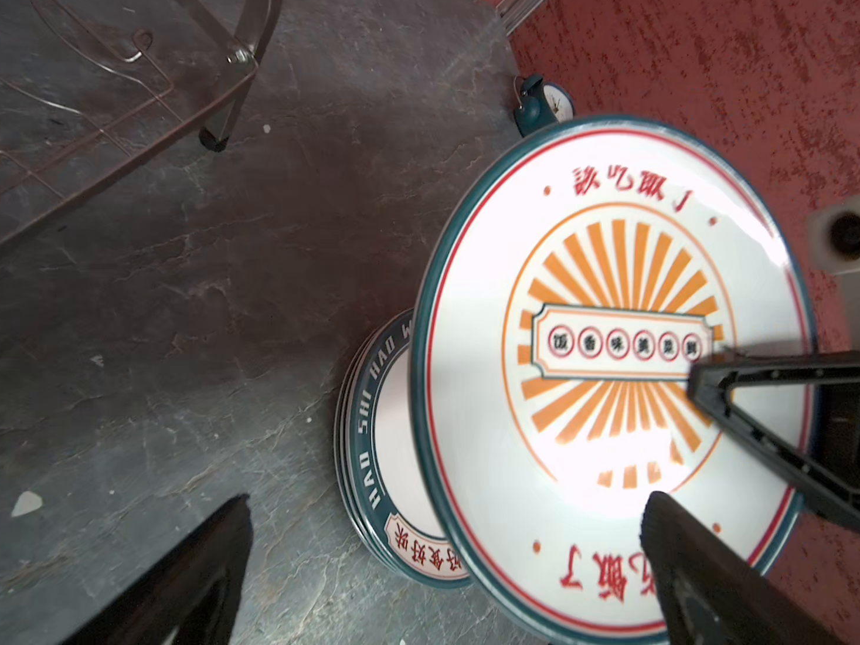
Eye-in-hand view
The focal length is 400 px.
Q: To reach the plate at (x=398, y=519), which way would the dish rack at (x=50, y=81) need to slide across the image, right or left?
A: Right.
Q: If the plate at (x=398, y=519) is your reference, is the dish rack at (x=50, y=81) up or down in this image?
A: Up.
